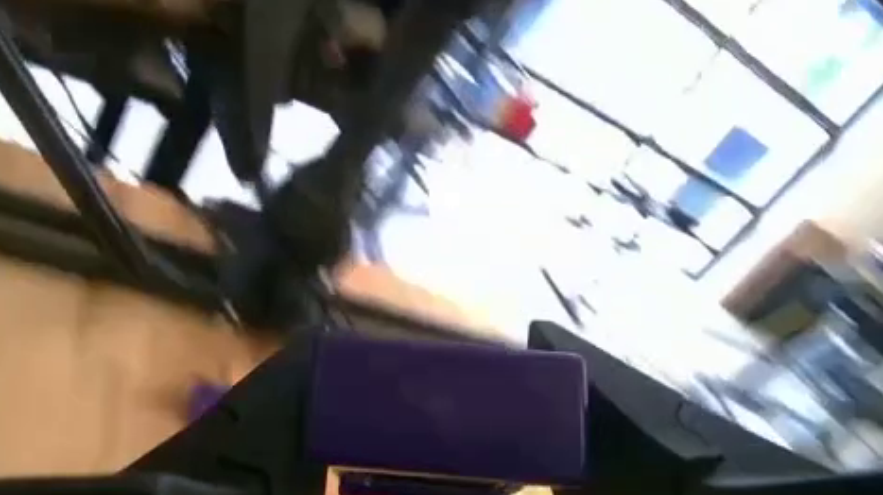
1. Would the purple block make it through a 2 inches-wide passage? (yes/no)
yes
